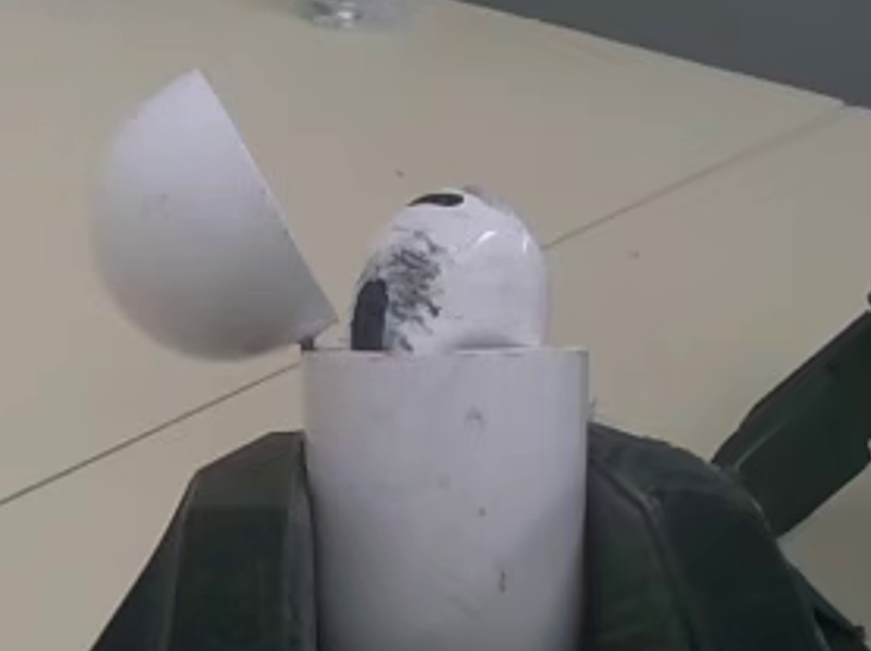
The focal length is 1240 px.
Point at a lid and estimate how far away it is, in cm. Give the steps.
Location: (195, 251)
Endpoints: (127, 124), (251, 356)
Apparent size = sqrt((251 - 127)^2 + (356 - 124)^2) = 263 px
Real size: about 2.1 cm
Distance from the camera = focal length * real size / apparent size = 1240 * 2.1 / 263 = 9.9 cm
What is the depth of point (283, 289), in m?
0.094
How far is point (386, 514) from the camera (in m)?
0.080
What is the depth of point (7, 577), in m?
0.235
